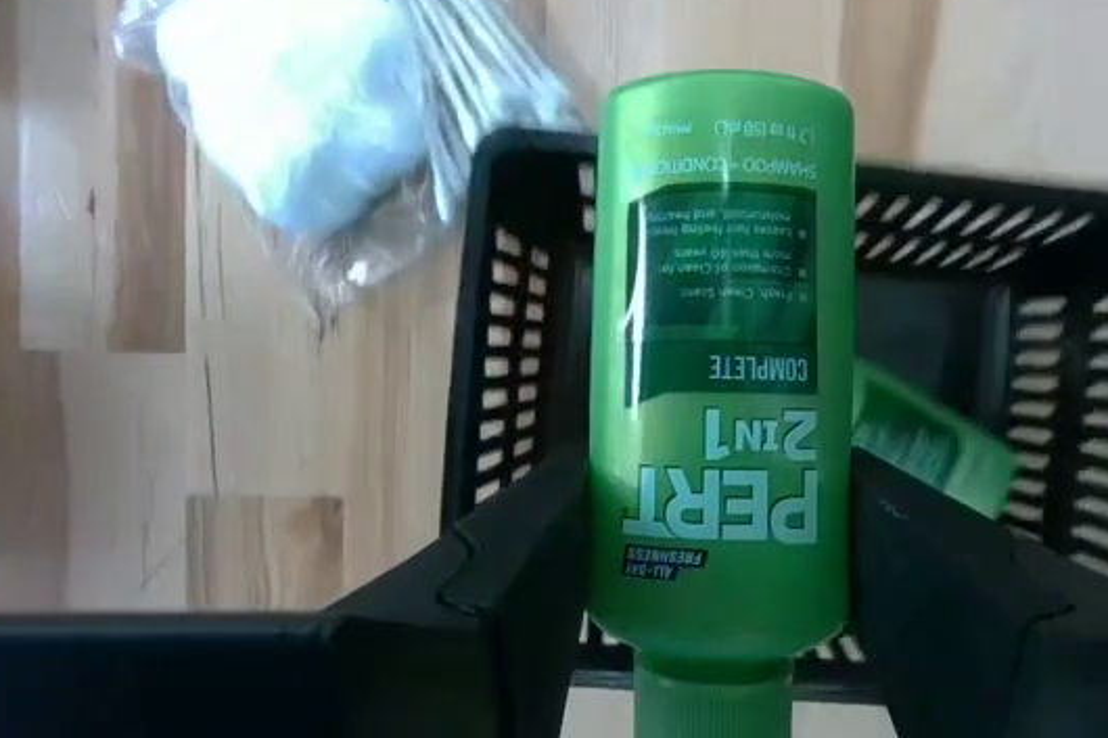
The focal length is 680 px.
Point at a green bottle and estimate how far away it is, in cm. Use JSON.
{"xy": [722, 329], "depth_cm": 8.7}
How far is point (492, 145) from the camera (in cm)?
13.7
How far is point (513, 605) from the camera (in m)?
0.064
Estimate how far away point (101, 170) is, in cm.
18.5
